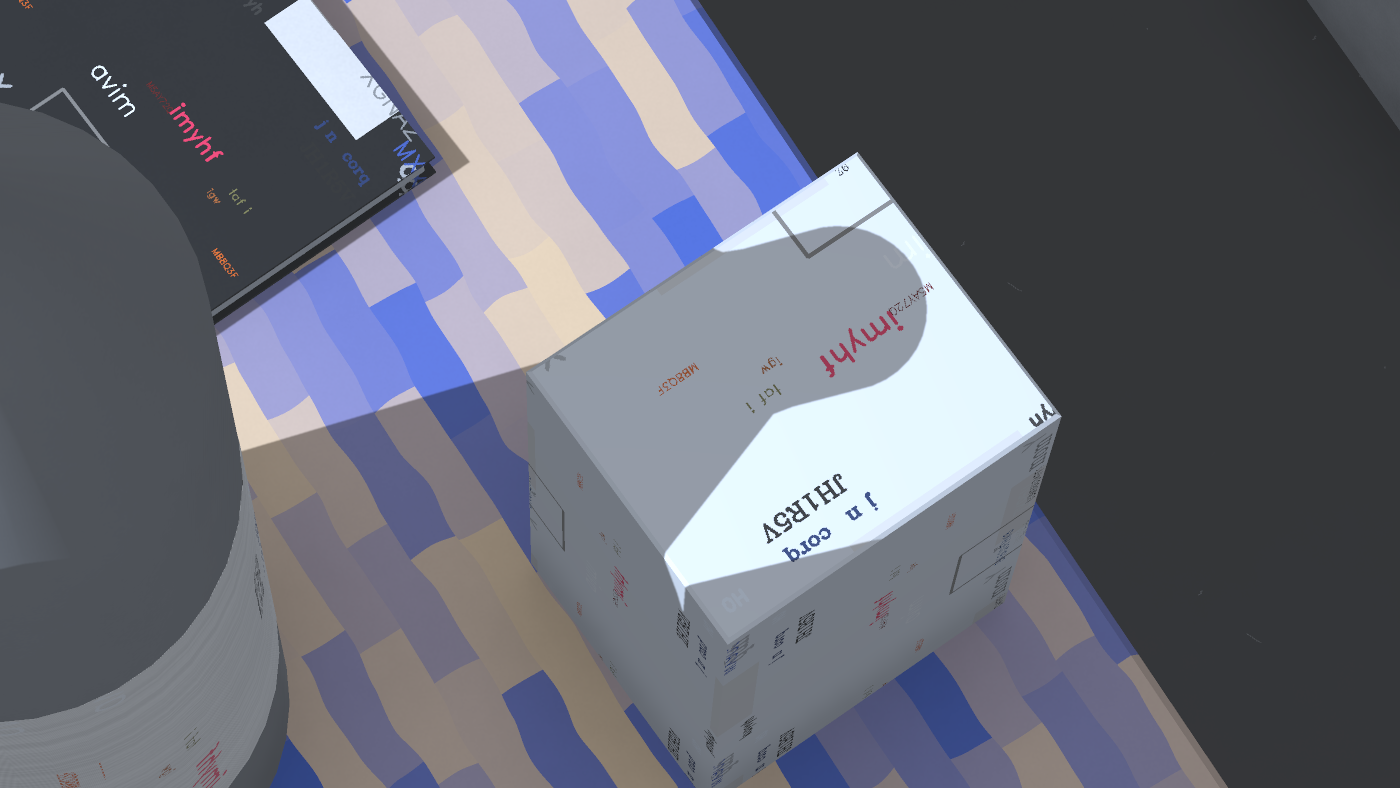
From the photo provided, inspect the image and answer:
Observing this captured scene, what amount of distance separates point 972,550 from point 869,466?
0.212 ft

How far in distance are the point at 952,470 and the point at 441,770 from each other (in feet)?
0.538

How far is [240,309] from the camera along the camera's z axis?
104.9 cm

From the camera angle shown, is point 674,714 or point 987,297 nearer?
point 674,714

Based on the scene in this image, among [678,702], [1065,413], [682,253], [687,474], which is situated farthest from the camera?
[1065,413]

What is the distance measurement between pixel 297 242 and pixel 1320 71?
0.764m

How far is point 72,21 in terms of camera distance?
3.475 ft

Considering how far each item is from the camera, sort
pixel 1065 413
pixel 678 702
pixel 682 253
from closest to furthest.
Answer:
pixel 678 702
pixel 682 253
pixel 1065 413

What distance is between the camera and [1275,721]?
1.661 m

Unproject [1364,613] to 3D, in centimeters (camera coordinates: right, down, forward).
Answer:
(23.0, 7.6, 167.4)

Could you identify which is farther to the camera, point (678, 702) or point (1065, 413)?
point (1065, 413)

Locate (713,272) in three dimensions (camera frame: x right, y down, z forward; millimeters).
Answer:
(3, -23, 918)

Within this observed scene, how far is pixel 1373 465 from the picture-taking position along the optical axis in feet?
5.547

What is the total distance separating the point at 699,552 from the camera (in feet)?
2.955

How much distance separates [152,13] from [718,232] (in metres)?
0.133

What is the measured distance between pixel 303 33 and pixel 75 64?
0.164 feet

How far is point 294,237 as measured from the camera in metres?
1.045

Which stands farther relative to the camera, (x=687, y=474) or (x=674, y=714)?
(x=674, y=714)

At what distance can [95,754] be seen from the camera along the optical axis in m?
0.893

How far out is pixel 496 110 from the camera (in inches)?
41.95

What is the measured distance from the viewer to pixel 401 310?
1.050 m

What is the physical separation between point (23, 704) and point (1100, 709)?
0.269 m

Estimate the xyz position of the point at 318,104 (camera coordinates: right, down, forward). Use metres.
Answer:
(-0.083, -0.063, 1.054)
